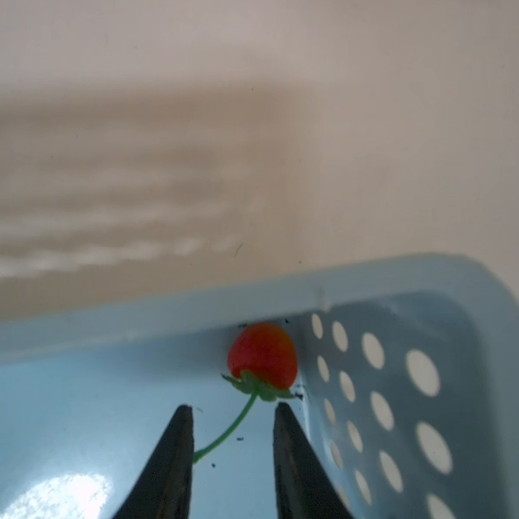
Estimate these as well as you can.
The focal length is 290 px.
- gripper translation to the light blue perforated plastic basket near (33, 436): left by 77 mm, down by 26 mm, forward by 13 mm
